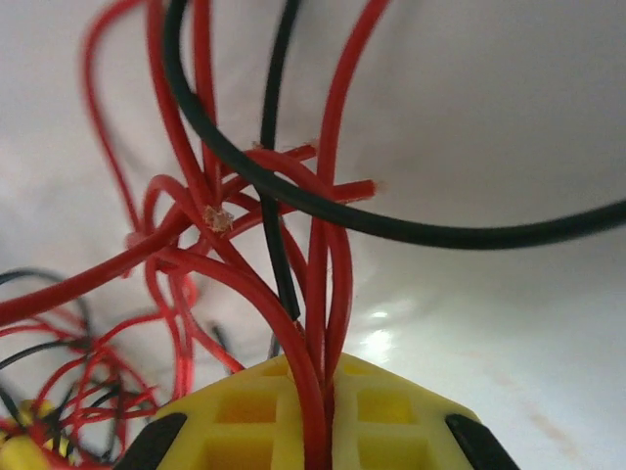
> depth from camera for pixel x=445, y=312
~0.094 m
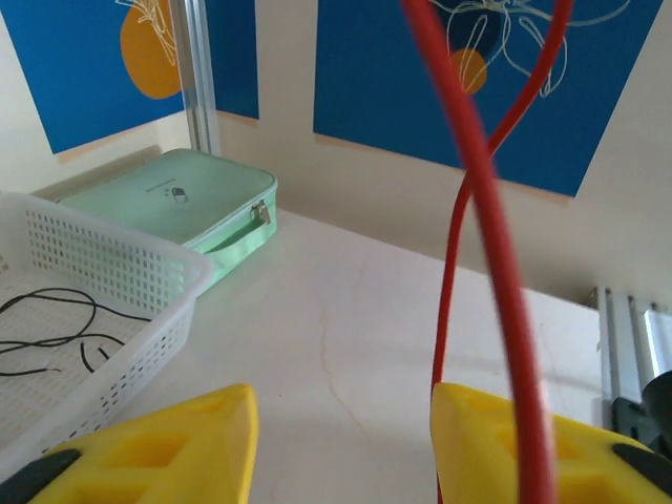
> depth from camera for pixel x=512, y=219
~0.624 m
